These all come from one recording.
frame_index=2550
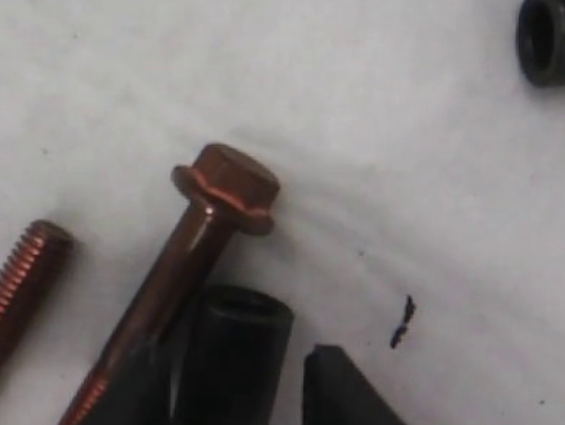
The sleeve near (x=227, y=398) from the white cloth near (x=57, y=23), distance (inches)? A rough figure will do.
3
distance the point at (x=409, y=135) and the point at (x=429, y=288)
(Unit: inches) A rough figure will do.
1
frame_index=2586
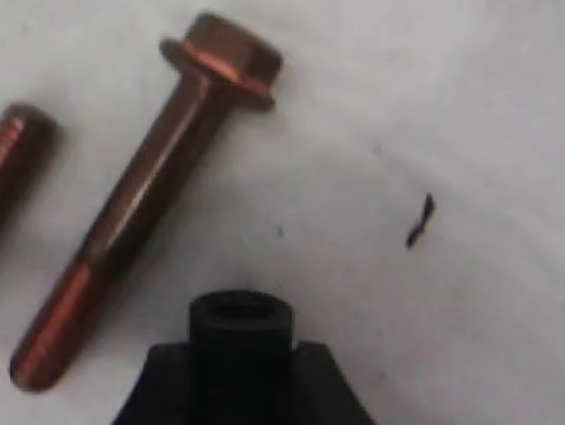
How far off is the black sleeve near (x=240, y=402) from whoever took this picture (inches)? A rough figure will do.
4
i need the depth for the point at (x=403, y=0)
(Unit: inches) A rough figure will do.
5
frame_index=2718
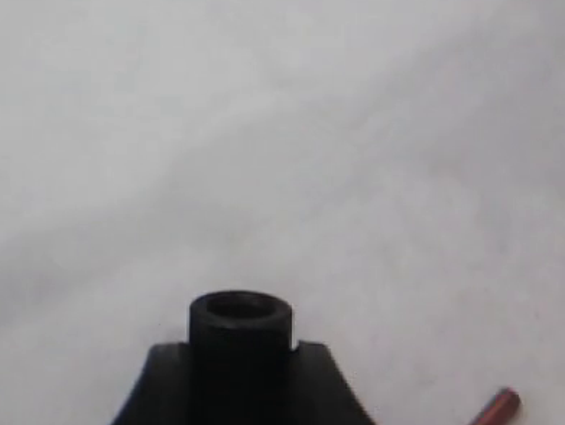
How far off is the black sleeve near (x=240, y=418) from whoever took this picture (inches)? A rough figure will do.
4
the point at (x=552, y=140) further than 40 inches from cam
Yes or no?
No.
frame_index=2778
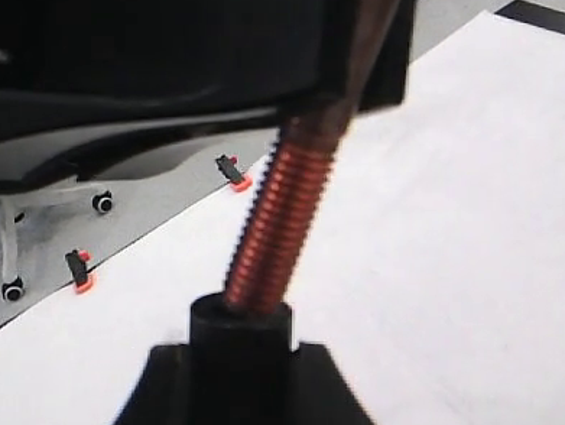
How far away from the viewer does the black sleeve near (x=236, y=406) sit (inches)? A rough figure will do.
4
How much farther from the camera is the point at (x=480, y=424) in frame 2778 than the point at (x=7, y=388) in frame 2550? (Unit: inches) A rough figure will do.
10
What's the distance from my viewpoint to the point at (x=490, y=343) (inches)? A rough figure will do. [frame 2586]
6
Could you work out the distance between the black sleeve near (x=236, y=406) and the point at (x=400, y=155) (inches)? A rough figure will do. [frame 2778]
19
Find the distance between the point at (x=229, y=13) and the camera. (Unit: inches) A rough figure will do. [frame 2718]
18
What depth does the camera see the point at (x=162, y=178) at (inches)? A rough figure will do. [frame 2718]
17
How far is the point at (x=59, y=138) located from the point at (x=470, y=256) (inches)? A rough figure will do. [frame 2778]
16
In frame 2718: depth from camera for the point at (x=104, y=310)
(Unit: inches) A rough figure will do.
15
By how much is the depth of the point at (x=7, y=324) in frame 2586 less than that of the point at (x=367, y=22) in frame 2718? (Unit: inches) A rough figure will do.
12
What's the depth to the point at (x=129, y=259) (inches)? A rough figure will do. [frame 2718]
16
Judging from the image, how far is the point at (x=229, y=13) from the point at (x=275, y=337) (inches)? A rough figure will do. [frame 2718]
15
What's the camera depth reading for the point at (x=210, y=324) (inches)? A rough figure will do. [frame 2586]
4
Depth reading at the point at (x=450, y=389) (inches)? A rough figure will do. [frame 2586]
6
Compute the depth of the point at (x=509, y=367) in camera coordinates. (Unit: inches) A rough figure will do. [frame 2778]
16
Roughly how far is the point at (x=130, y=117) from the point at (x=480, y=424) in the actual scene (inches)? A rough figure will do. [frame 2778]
14
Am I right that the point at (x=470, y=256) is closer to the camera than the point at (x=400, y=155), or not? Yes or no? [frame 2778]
Yes.
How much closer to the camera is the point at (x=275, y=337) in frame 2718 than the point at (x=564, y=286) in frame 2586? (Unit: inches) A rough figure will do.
1
